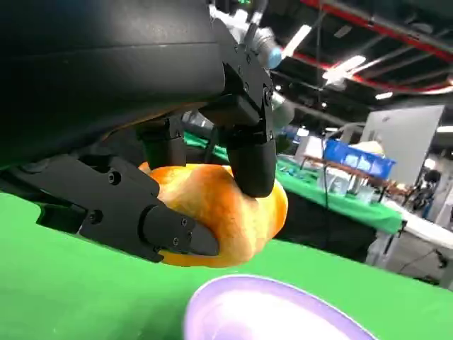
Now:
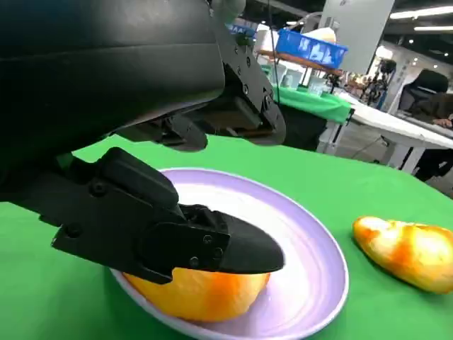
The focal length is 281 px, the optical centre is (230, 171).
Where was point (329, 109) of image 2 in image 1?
[379, 219]
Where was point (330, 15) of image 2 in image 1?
[373, 129]
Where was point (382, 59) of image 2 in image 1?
[425, 169]
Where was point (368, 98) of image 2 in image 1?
[412, 205]
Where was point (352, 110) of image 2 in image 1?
[404, 222]
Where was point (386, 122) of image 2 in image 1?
[442, 237]
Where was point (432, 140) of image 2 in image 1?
out of view
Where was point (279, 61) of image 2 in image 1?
[327, 168]
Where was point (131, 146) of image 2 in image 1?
hidden
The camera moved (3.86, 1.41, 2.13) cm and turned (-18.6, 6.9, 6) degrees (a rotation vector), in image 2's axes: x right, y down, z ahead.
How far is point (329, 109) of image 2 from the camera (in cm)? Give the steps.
In image 1: (379, 219)
Lens distortion: small
Corrected for the turn = (379, 219) rotated by (18.6, -6.9, -6) degrees = (338, 113)
Shift in x = 338 - 329 = 9 px, too small to triangulate
Estimated depth ≈ 90.5 cm
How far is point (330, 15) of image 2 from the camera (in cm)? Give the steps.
In image 1: (373, 129)
Lens distortion: small
Corrected for the turn = (373, 129) rotated by (18.6, -6.9, -6) degrees = (336, 18)
Shift in x = 336 - 330 = 6 px, too small to triangulate
Estimated depth ≈ 139.2 cm
